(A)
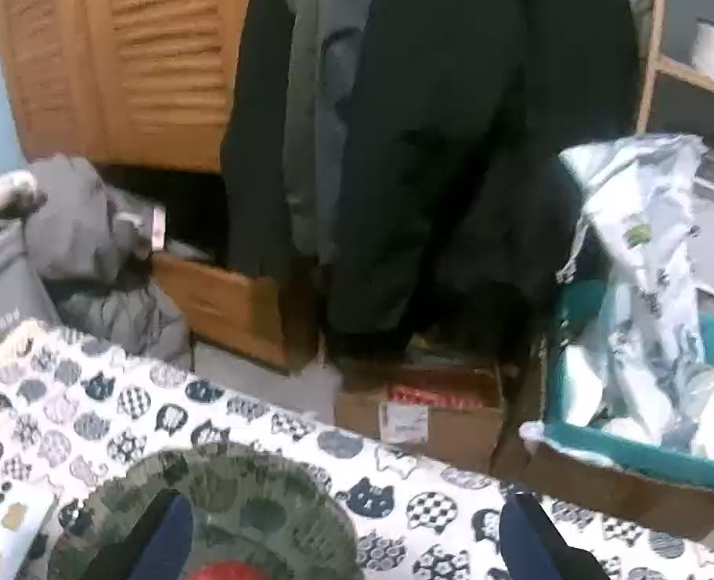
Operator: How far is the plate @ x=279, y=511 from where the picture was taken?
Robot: approx. 14.0 in
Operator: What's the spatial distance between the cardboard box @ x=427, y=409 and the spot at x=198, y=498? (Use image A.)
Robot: approx. 16.4 in
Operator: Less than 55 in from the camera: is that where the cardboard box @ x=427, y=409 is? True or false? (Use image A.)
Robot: true
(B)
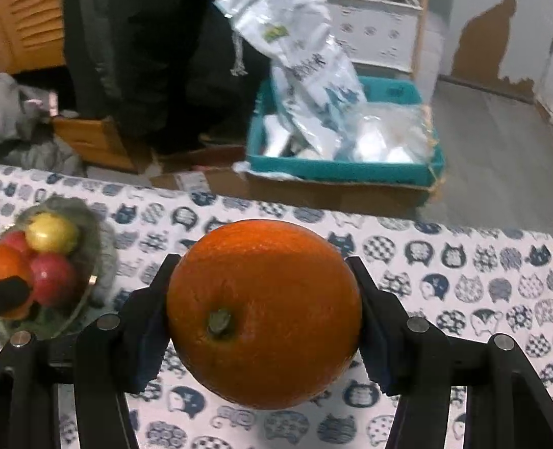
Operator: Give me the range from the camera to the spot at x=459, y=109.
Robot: approx. 47.7 in
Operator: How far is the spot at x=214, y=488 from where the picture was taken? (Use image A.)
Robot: approx. 14.7 in
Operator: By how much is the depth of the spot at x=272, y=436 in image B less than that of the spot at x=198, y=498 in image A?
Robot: 4.0 in
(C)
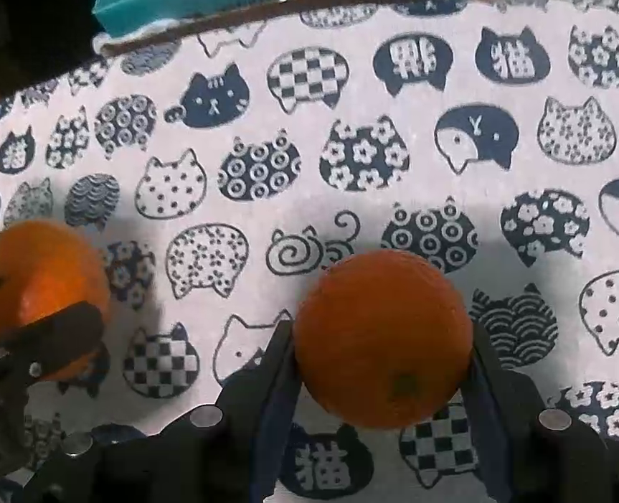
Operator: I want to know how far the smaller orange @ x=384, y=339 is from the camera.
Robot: approx. 3.5 in
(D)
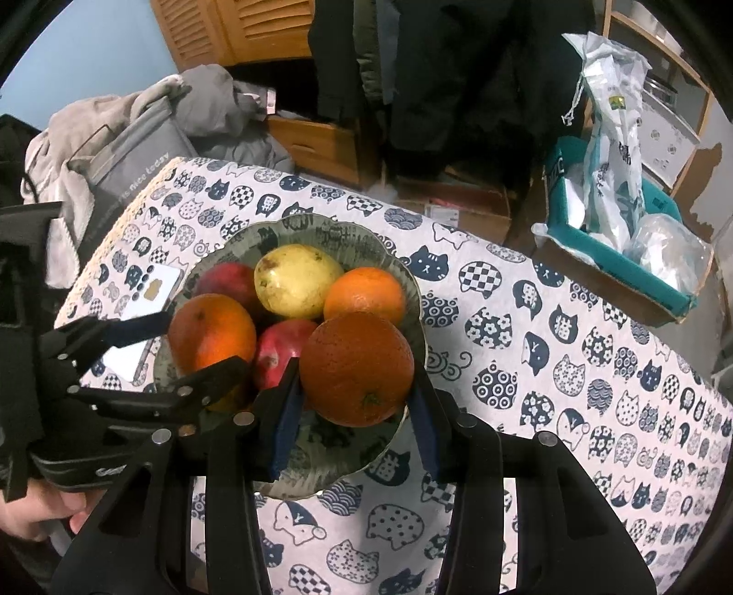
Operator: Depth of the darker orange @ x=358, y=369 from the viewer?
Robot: approx. 3.5 in
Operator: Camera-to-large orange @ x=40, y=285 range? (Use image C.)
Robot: approx. 5.7 in
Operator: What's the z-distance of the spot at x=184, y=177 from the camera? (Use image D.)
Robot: approx. 15.0 in
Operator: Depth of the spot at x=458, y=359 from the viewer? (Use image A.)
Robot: approx. 33.3 in
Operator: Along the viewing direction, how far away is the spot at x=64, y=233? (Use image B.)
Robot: approx. 14.0 in
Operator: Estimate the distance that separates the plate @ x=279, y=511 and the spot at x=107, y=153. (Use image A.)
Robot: approx. 31.0 in
